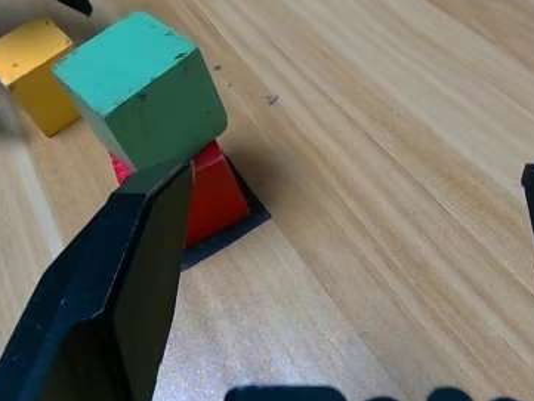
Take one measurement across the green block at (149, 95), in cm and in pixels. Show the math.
True span ≈ 5.4 cm
Edges: (106, 30), (189, 156)
Span in pixels = √((189 - 106)² + (156 - 30)²) = 151 px
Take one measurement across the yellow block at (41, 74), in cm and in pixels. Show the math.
True span ≈ 3.6 cm
Edges: (13, 97), (72, 49)
Span in pixels = √((72 - 13)² + (97 - 49)²) = 76 px
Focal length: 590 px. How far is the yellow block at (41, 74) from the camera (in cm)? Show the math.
Distance = focal length × true span / span in pixels = 590 × 3.6 / 76 = 27.9 cm
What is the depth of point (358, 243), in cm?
22.8
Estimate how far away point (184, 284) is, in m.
0.232
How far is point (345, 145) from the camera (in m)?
0.261
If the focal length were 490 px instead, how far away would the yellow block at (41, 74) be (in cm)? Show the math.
Distance = focal length × true span / span in pixels = 490 × 3.6 / 76 = 23.2 cm
